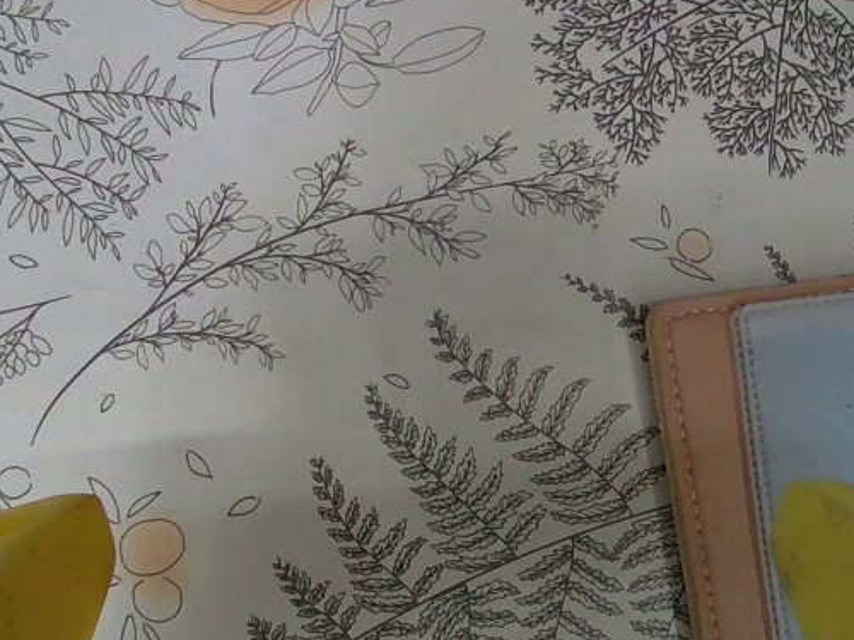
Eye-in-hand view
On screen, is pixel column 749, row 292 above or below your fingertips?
Above.
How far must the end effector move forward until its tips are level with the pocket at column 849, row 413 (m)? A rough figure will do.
About 0.04 m.
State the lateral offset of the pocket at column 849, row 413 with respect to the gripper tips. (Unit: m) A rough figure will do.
0.08 m right.
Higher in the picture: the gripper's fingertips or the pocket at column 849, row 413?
The pocket at column 849, row 413.
